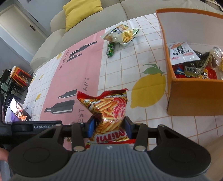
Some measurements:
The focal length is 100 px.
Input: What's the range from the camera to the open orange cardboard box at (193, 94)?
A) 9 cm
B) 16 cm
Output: A)
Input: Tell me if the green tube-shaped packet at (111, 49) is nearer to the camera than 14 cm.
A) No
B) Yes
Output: A)
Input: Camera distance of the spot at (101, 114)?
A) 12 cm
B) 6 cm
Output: A)
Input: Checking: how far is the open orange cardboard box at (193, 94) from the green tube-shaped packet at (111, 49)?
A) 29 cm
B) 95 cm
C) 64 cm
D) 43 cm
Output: A)
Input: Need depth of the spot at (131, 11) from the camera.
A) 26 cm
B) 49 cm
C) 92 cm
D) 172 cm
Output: B)
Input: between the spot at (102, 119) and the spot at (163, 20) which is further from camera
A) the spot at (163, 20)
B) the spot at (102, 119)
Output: A)
